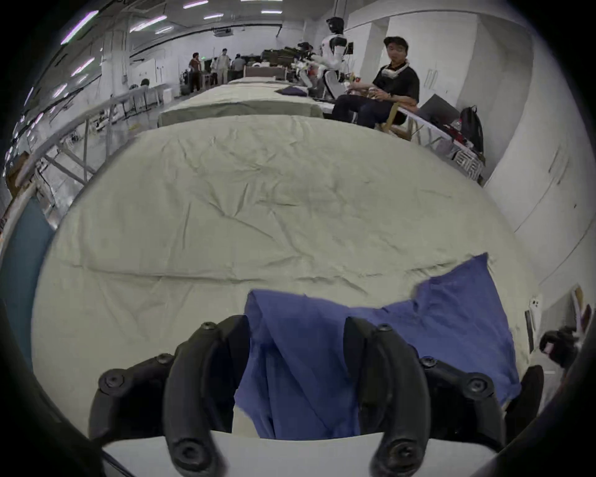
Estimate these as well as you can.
The camera is separated from point [289, 130] by 19.7 inches.
The distance from the camera to point [217, 255] is 8.3 inches.
The camera is separated from point [411, 257] by 10.1 inches.
